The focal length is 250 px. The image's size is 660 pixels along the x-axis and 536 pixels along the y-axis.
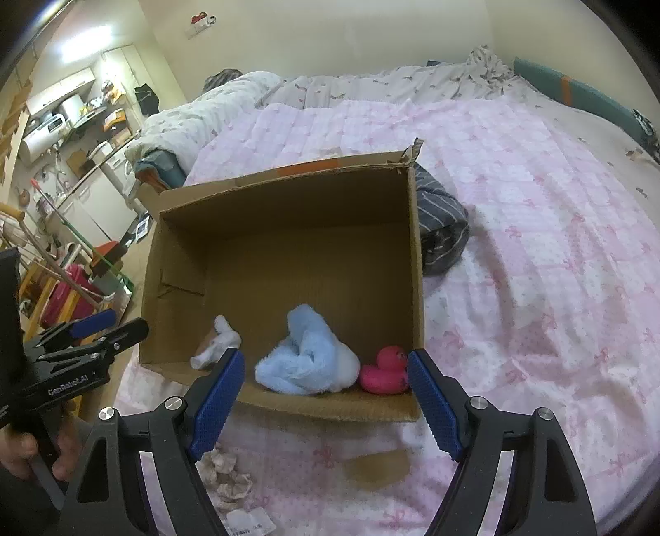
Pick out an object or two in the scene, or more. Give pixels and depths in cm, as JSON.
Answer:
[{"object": "beige frilly cloth", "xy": [225, 474], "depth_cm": 18.5}, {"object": "light blue fluffy cloth", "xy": [309, 359], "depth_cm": 20.0}, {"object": "pink rubber duck", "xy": [386, 369], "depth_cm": 20.7}, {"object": "small white cloth", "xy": [217, 342], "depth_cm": 27.1}, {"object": "dark striped garment", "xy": [441, 223], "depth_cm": 25.3}, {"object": "open cardboard box", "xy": [289, 215], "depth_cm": 26.0}]

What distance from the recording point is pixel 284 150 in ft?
2.018

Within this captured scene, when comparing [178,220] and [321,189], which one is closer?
[321,189]

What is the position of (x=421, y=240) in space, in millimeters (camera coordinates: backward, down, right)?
(-270, -51, 106)

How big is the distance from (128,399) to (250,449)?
24.1 centimetres

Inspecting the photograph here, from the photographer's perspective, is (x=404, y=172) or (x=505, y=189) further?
(x=505, y=189)

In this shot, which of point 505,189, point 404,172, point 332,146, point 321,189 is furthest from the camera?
point 332,146

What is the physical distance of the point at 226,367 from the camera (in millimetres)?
91

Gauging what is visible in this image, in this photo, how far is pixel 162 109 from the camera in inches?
83.17

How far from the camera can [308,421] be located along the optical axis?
21.7 centimetres

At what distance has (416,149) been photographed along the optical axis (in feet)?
0.558

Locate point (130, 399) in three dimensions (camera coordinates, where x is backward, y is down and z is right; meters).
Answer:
(-0.277, 0.177, -0.307)

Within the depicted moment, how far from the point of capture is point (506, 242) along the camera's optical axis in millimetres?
257

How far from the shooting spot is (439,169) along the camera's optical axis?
15.02 inches

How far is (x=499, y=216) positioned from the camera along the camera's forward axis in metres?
0.281

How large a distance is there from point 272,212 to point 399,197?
13.1 cm

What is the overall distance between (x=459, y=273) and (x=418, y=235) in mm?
147

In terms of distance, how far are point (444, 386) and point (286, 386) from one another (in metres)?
0.152
